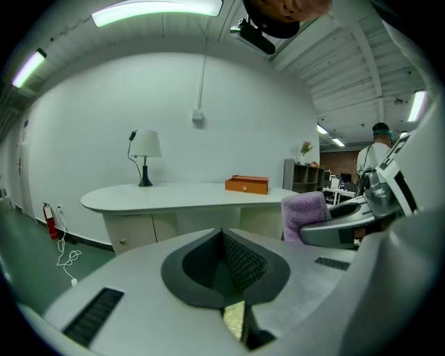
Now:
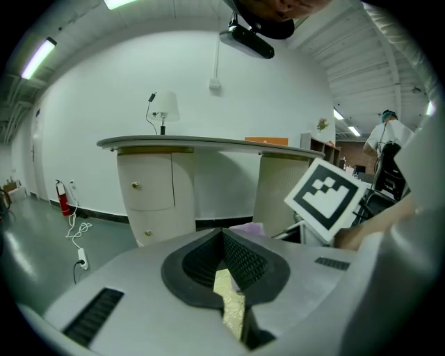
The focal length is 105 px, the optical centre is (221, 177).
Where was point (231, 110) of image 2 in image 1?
[214, 144]
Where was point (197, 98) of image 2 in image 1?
[179, 132]
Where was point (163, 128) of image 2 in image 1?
[145, 168]
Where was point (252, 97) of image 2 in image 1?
[234, 128]
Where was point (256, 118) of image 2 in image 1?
[239, 150]
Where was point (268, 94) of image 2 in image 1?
[250, 124]
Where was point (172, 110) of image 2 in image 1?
[153, 152]
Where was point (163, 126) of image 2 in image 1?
[145, 166]
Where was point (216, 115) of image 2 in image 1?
[199, 149]
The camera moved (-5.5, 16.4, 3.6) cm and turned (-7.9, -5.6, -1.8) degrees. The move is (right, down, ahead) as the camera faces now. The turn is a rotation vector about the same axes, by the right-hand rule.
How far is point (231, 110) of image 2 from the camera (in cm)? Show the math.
In image 1: (214, 144)
Lens distortion: too large to triangulate
Depth: about 83.3 cm
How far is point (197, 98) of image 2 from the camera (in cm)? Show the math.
In image 1: (179, 132)
Lens distortion: too large to triangulate
Depth: about 75.8 cm
